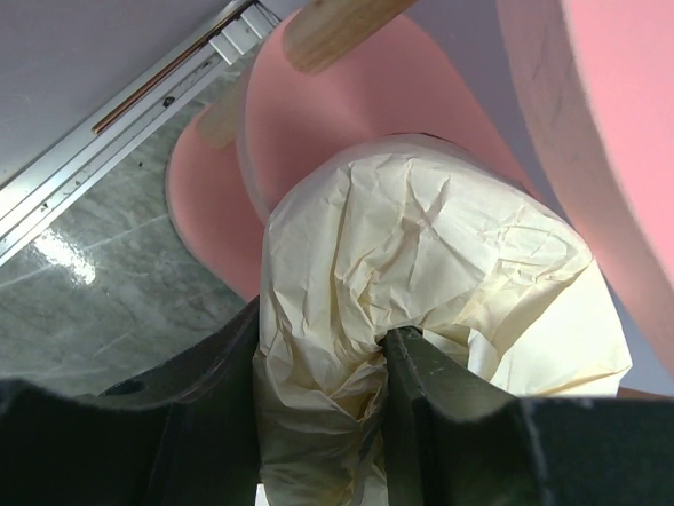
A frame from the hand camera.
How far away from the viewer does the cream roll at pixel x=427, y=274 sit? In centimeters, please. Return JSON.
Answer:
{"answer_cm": 11.5}
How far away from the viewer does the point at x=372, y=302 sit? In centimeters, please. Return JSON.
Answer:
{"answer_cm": 11.6}
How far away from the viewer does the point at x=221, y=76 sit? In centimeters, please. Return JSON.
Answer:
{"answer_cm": 43.0}
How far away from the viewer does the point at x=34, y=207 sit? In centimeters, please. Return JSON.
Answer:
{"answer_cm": 34.2}
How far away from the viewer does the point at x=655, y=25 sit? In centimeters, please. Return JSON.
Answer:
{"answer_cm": 10.4}
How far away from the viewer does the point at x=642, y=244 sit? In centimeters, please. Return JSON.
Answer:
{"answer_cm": 10.1}
